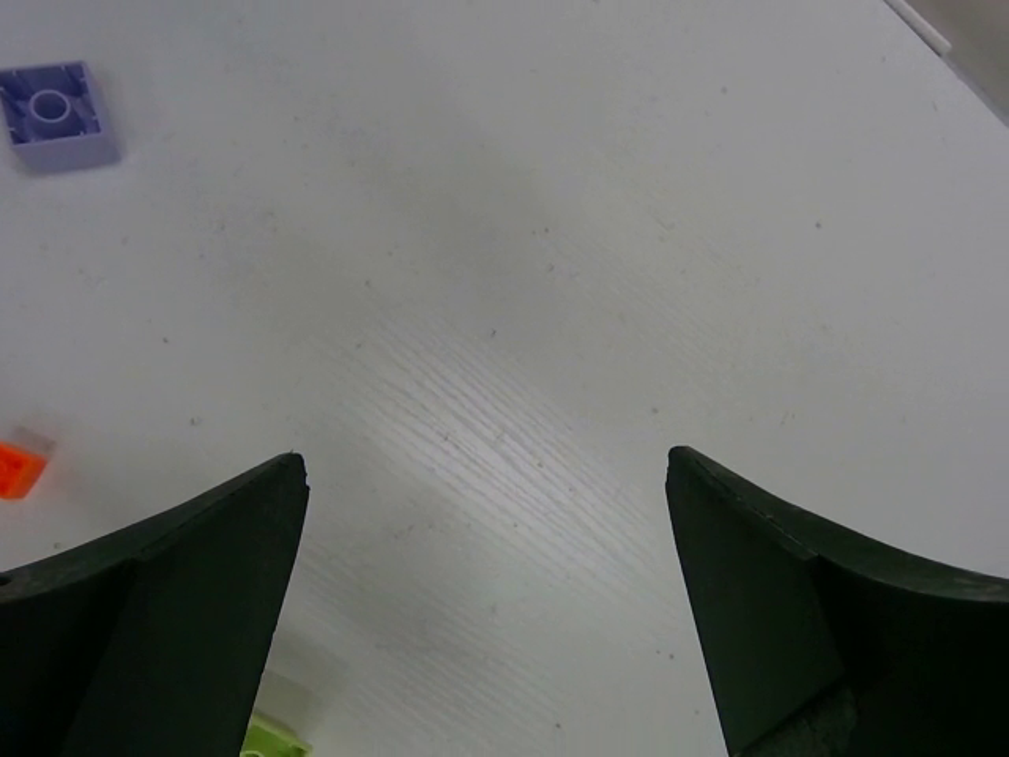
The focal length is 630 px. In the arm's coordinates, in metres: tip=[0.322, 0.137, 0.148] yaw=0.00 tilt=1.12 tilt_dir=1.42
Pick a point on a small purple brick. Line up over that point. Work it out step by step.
Small purple brick: pixel (54, 106)
Spot straight below the gripper: (416, 491)
Gap right in the picture ≈ -0.145 m
Gap up in the picture ≈ 0.144 m
Picture right, in the arm's axes = (cos(yaw), sin(yaw)) = (cos(0.00), sin(0.00)) = (1.000, 0.000)
Picture up, in the arm's axes = (-sin(yaw), cos(yaw)) = (0.000, 1.000)
Move = gap right × picture right + gap up × picture up = -0.145 × (1.000, 0.000) + 0.144 × (0.000, 1.000) = (-0.145, 0.144) m
New position = tip + move = (0.322, 0.137) + (-0.145, 0.144) = (0.177, 0.281) m
Length of the move = √((-0.145)² + 0.144²) = 0.204 m
Lined up before the move (within 0.02 m)? 0.204 ≥ 0.02, so no
